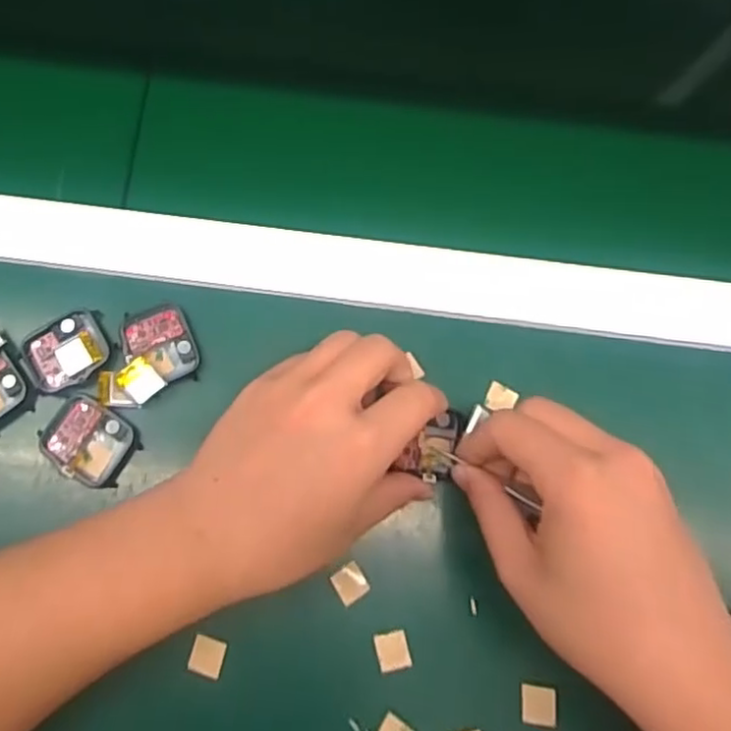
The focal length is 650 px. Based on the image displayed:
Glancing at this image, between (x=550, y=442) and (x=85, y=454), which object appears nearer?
(x=550, y=442)

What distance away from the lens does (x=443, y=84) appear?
1.046 metres

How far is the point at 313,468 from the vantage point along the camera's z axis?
286mm

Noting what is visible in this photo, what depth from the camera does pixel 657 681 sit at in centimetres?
29.6

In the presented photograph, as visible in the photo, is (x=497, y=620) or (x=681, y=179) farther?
(x=681, y=179)

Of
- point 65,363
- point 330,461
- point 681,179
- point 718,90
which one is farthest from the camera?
point 718,90

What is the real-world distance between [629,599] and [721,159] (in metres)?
0.334

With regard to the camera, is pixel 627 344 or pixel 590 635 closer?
pixel 590 635

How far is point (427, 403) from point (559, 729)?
0.561 feet

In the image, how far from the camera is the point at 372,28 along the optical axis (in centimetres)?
98.8

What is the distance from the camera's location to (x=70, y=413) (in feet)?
1.108

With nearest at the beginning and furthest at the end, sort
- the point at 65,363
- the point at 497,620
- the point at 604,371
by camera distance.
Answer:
1. the point at 65,363
2. the point at 497,620
3. the point at 604,371

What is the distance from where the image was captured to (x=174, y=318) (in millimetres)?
356

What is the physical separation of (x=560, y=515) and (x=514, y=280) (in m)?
0.235

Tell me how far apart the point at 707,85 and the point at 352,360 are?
0.809 metres

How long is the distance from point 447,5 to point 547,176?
60.2cm

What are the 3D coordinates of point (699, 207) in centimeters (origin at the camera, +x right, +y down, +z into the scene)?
(23.2, -11.7, 50.0)

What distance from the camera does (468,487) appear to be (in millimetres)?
354

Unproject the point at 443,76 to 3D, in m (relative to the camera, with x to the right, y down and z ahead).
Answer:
(0.125, -0.475, 1.039)

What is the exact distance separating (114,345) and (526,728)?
0.903ft

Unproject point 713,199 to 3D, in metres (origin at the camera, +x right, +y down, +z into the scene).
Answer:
(0.239, -0.121, 0.494)

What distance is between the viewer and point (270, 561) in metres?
0.290

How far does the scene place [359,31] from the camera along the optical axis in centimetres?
98.8
